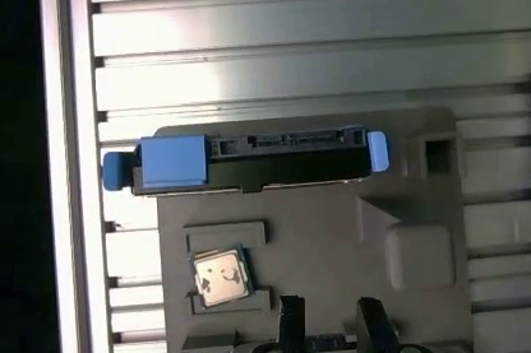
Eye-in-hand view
- Depth of the disk from the viewer? Reply in plain English.
- Maybe 0.211 m.
- Any idea how wide the processor chip is? Reply in plain English.
- 0.034 m or so.
- For this image, determine the depth of the grey fixture plate. Reply in plain English.
- The grey fixture plate sits about 0.358 m away.
- What's the depth of the processor chip in this frame? Reply in plain English.
- The depth is 0.342 m.
- How far is the disk seen at [250, 163] to the grey fixture plate seen at [313, 242]? Reply in plain English.
- Around 0.164 m, point to point.
